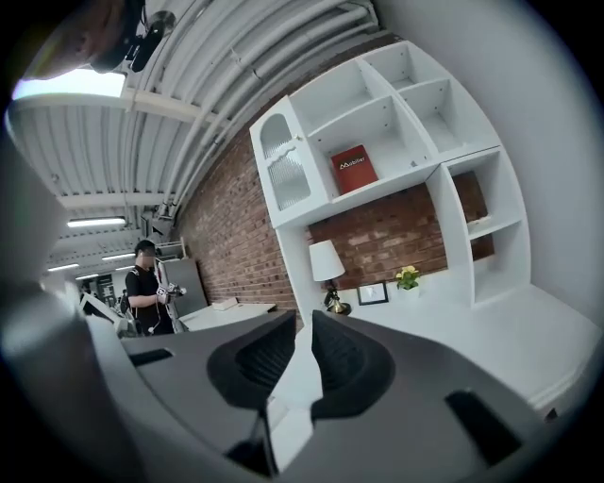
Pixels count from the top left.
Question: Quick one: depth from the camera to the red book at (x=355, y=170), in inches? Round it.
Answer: 24 in

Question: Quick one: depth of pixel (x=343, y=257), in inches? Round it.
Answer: 33 in

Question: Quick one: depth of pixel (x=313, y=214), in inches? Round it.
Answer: 25 in

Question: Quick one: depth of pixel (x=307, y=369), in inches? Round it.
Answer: 14 in

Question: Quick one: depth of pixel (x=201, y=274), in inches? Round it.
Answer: 81 in

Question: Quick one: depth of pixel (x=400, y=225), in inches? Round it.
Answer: 26 in

